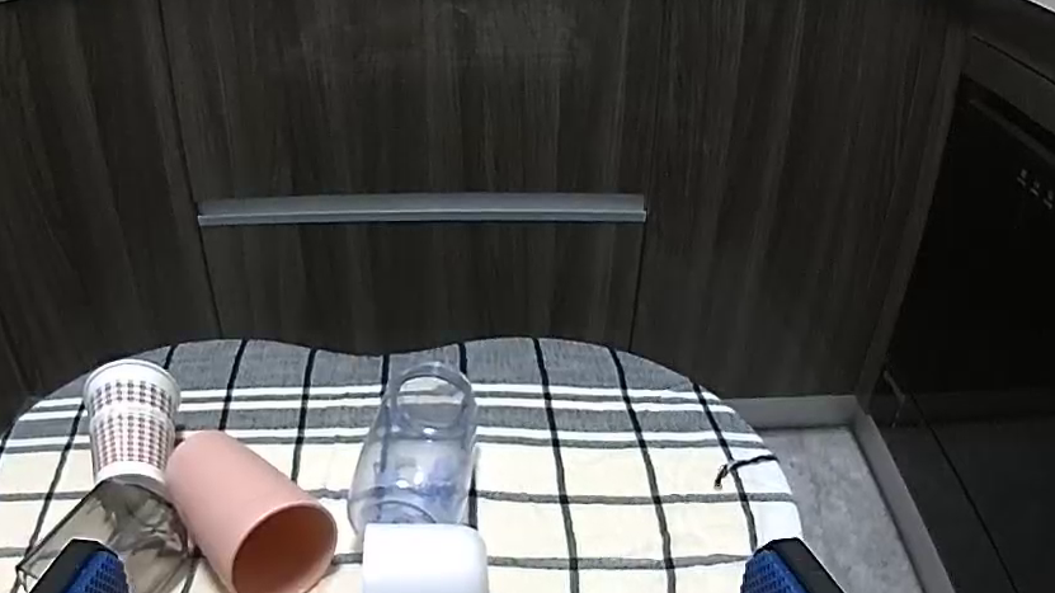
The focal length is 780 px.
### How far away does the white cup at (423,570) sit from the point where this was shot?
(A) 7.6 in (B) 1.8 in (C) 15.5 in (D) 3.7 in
C

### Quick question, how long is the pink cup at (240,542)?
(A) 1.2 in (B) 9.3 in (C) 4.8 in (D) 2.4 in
C

